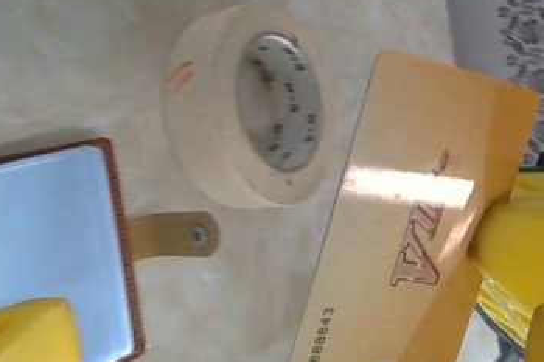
fingertip line-up move for the card @ [443, 131] - 3 cm right, then 1 cm up
gripper lateral delta to the cream tape roll @ [274, 92] - 2 cm left
distance from camera to the cream tape roll @ [274, 92] - 40 cm
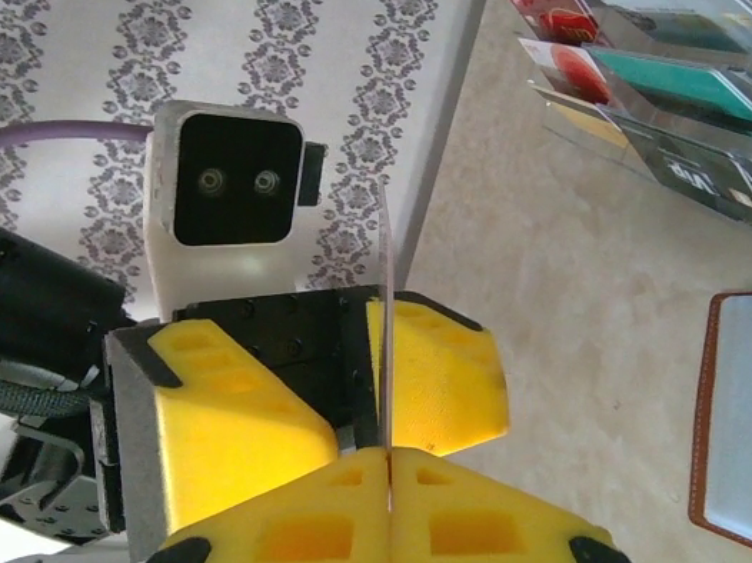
fingertip line-up move for the card @ [552, 9] - 9 cm right, then 7 cm up
gripper lateral delta to the brown cover @ [708, 363] - 15 cm right
distance from camera to the card @ [552, 9] - 31 cm
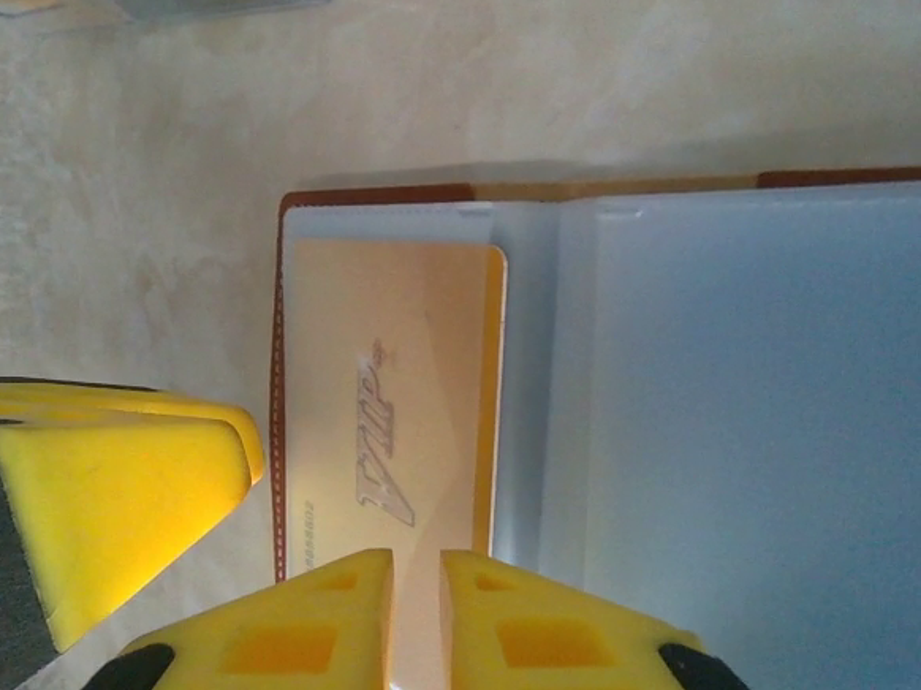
fingertip line-up move for the tan VIP card @ [391, 322] - 0 cm left, then 3 cm up
distance from camera to the tan VIP card @ [391, 322] - 11 cm
